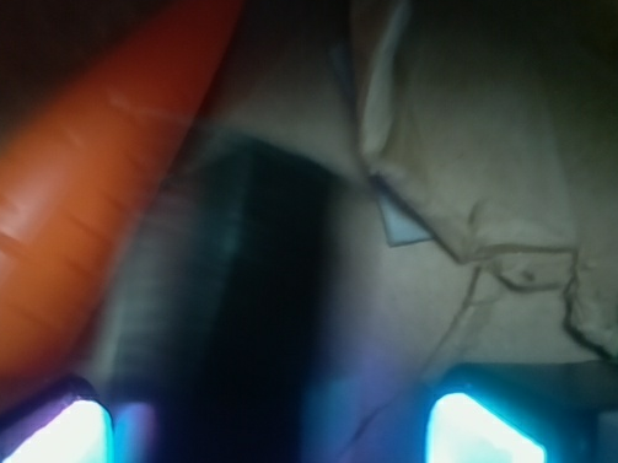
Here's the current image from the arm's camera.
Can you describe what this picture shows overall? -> This is a dim, blurry close-up with a long orange object like a carrot on the left and a dark, box-like object near the middle. Creased brown material that looks like paper or cardboard is on the right, with a small pale piece poking out from under it. Bright bluish-white glows show at the two lower corners, where the gripper's fingers are.
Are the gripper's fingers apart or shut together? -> They are apart, so the gripper is open.
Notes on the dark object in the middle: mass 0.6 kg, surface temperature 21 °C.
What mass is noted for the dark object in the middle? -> Its noted mass is 0.6 kg.
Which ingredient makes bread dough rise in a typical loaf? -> Yeast.
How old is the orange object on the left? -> I can't tell its age from a photo.
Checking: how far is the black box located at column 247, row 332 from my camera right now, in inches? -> approx. 3.1 inches
